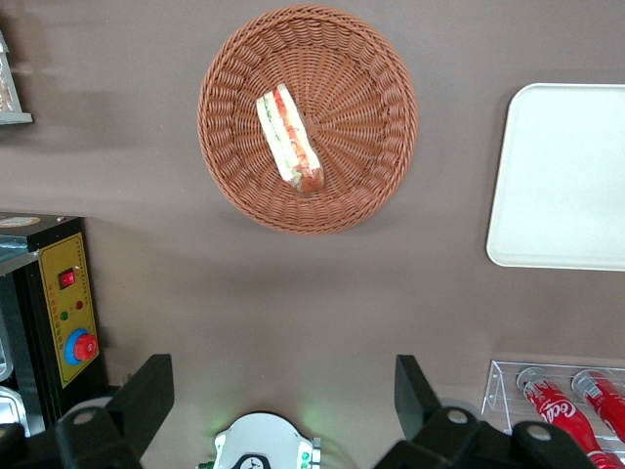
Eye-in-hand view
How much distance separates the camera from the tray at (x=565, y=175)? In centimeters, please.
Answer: I'd say 55 cm.
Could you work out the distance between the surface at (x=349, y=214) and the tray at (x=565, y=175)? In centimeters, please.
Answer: approx 32 cm
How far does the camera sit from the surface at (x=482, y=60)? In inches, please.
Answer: The depth is 20 in.
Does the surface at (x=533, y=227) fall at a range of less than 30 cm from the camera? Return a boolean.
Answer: False
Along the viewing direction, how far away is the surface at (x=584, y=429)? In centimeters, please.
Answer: 52 cm or so.
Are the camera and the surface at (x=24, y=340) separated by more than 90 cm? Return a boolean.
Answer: False
